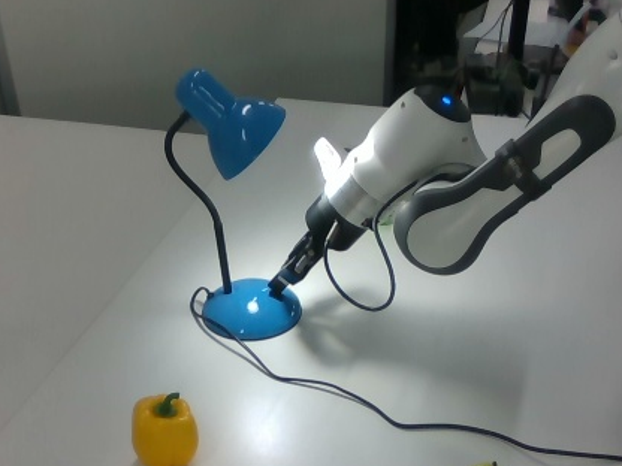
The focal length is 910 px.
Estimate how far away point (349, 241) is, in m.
1.143
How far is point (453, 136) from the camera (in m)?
1.019
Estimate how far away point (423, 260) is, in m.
1.003
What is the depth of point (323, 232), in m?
1.136
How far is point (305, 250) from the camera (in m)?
1.156
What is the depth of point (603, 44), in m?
0.900
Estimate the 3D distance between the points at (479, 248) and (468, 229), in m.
0.030
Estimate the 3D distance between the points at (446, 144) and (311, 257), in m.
0.230
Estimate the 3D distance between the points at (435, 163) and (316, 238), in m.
0.181
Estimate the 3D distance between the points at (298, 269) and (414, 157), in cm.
21.3
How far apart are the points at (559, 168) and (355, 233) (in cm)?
28.5
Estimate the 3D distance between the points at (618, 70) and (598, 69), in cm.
1.8
